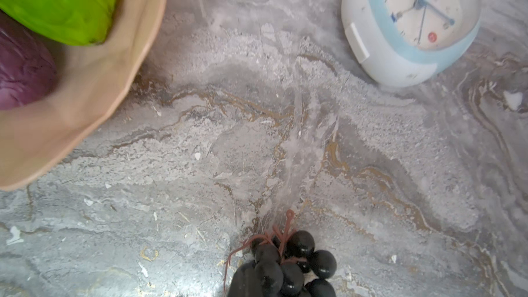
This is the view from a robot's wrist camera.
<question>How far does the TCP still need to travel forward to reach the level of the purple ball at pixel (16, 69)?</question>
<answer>7.3 cm or so.</answer>
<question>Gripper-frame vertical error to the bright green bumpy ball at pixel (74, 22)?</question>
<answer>Shift 11.0 cm up.</answer>
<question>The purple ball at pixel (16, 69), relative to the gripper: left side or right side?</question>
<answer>Going by the photo, left.</answer>
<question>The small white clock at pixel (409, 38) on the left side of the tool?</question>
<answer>No</answer>
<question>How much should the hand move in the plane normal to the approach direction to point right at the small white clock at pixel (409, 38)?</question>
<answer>It's 13.1 cm to the right and 10.5 cm up.</answer>
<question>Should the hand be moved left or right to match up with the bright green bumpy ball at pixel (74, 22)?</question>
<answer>I'm going with left.</answer>
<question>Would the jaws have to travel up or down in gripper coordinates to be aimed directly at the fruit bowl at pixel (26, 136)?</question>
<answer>To aim directly at the fruit bowl at pixel (26, 136), the end effector must shift, in its own frame, up.</answer>
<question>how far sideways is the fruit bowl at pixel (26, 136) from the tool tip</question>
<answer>Close to 14.4 cm to the left.</answer>
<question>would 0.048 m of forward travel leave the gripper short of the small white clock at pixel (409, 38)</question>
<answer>Yes</answer>
